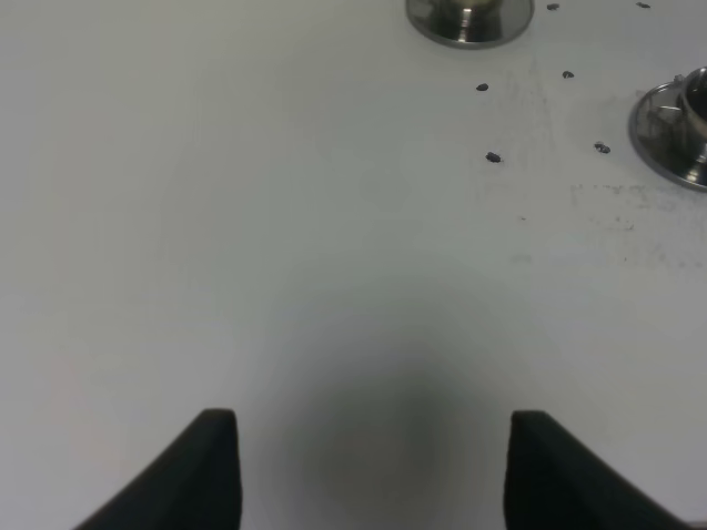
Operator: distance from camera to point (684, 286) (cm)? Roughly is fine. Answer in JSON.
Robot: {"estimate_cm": 37}
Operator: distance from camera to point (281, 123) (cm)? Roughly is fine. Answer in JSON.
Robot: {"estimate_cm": 43}
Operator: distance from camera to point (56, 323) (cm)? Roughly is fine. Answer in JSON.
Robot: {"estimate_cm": 35}
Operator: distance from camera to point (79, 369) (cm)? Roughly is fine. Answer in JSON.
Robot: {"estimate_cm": 34}
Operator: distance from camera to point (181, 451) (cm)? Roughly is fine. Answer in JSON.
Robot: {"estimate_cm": 10}
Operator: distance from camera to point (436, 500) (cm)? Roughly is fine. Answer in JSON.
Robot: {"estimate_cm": 31}
